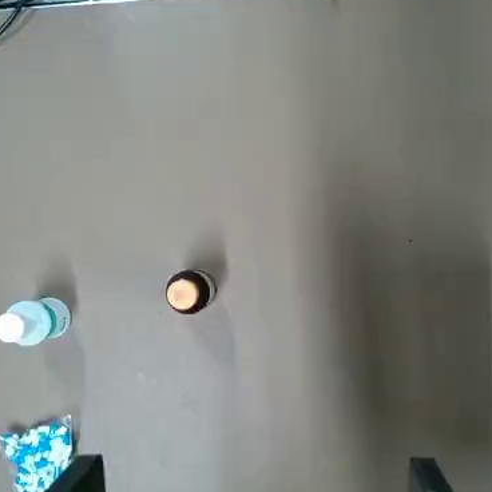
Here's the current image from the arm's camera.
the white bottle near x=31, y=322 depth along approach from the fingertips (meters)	0.356
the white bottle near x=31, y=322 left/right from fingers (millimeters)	253 left
